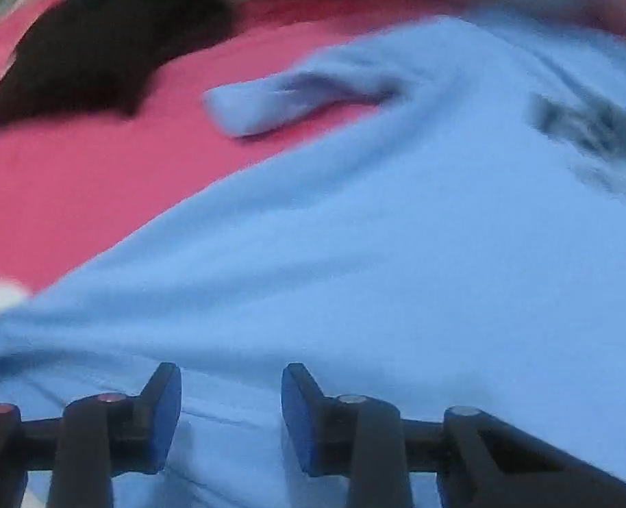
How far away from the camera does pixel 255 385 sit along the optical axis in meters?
0.177

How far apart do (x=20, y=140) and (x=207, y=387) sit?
0.301 meters

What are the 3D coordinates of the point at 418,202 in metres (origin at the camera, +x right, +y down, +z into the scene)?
(0.053, -0.026, 0.250)

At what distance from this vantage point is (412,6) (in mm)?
438

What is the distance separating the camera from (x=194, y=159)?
1.009ft

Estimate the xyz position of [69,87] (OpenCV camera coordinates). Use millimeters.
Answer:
(-195, -140, 368)

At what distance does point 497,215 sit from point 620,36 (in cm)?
28.1

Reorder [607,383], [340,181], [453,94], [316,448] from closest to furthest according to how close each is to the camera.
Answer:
[316,448], [607,383], [340,181], [453,94]

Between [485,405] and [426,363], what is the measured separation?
28 mm

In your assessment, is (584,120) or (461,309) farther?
(584,120)

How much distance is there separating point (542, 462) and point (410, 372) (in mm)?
113

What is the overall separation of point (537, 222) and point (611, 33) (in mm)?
272

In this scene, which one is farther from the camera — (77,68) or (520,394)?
(77,68)

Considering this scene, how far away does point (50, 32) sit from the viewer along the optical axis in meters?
0.407

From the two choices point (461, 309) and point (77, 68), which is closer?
point (461, 309)

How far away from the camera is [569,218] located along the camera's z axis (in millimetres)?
231

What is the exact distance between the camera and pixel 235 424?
0.526ft

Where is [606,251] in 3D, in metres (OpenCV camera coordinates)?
(0.139, -0.002, 0.212)

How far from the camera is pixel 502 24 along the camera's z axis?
37.6 centimetres

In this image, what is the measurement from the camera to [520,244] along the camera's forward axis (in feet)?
0.733

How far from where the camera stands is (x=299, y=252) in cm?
23.6

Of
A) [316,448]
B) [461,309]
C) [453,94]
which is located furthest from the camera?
[453,94]

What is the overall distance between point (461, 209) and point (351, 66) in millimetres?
145
